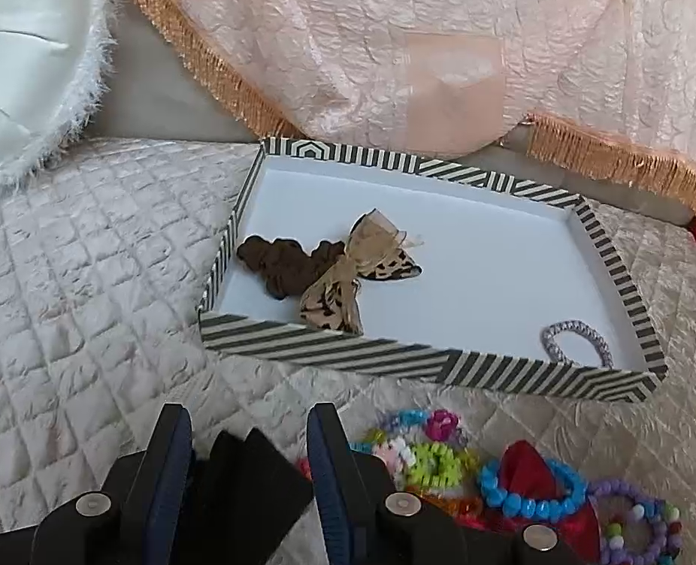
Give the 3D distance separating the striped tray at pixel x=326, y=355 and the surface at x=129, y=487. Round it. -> Approx. 0.19 m
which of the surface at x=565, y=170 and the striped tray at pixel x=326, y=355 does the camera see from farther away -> The surface at x=565, y=170
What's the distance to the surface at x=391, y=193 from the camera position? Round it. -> Approx. 0.43 m
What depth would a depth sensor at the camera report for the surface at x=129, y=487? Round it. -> Approx. 0.08 m
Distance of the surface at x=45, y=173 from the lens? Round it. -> Approx. 0.40 m
